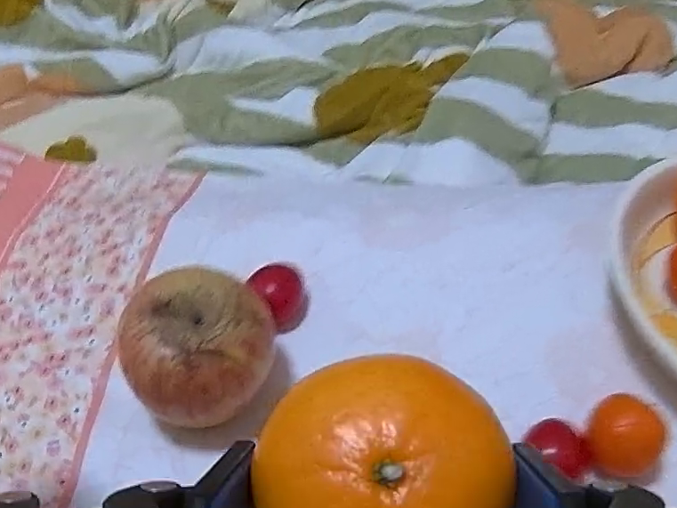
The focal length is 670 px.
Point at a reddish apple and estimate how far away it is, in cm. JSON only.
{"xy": [197, 345], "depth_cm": 26.5}
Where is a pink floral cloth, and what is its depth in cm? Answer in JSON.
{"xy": [17, 321], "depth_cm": 35.0}
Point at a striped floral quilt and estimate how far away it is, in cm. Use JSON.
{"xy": [373, 45], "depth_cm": 87.5}
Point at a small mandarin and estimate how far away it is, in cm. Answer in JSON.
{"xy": [626, 432], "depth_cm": 25.6}
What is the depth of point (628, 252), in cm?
33.6
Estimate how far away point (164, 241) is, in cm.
38.8
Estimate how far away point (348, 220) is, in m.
0.39
